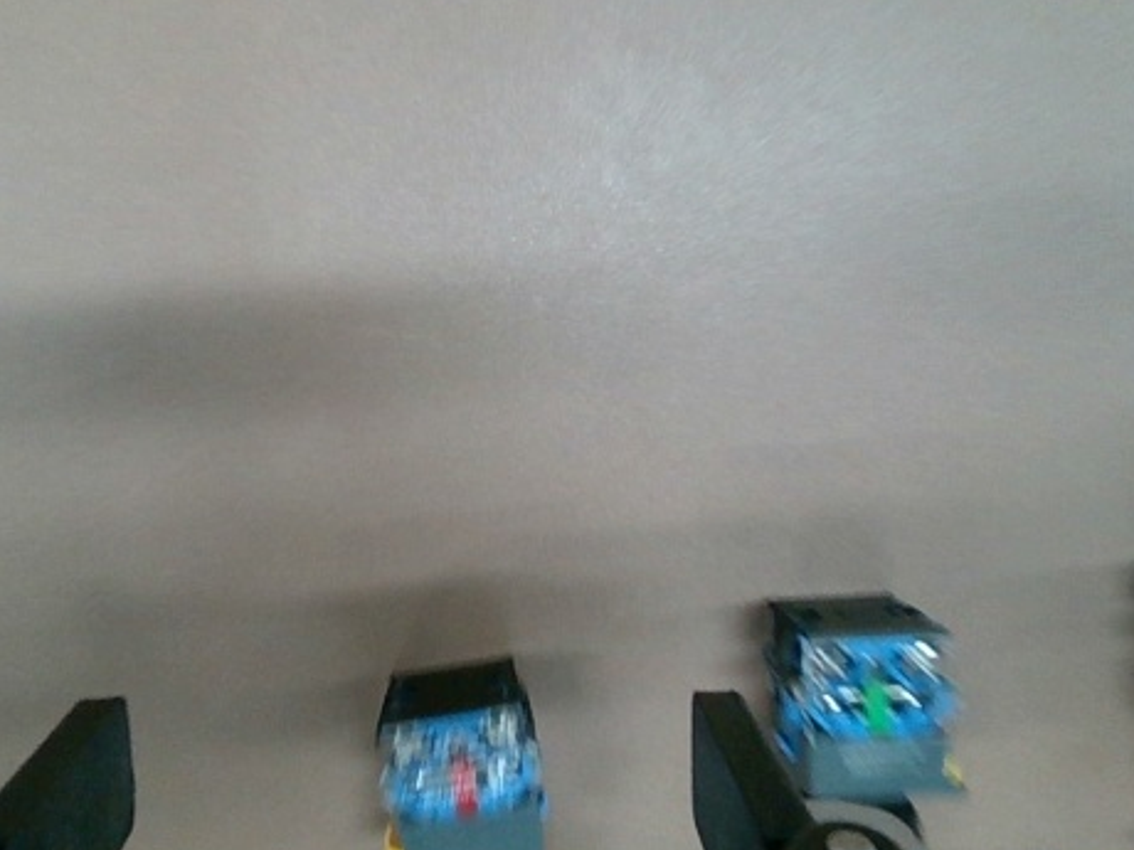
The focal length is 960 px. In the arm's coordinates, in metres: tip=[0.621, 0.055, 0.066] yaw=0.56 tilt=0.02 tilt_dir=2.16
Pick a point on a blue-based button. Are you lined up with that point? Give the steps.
Blue-based button: at (464, 774)
Going straight down, the gripper lands at: (427, 581)
Gap right in the picture: about 0.009 m
Gap up in the picture: about -0.035 m
Picture right, in the arm's axes = (cos(yaw), sin(yaw)) = (cos(0.56), sin(0.56)) = (0.847, 0.531)
Picture up, in the arm's axes = (-sin(yaw), cos(yaw)) = (-0.531, 0.847)
Move = gap right * picture right + gap up * picture up = 0.009 * (0.847, 0.531) + (-0.035) * (-0.531, 0.847) = (0.026, -0.025) m
New position = tip + move = (0.621, 0.055) + (0.026, -0.025) = (0.647, 0.030) m
Length of the move = sqrt(0.026^2 + (-0.025)^2) = 0.036 m
Lined up (within 0.02 m)? 0.036 >= 0.02, so no
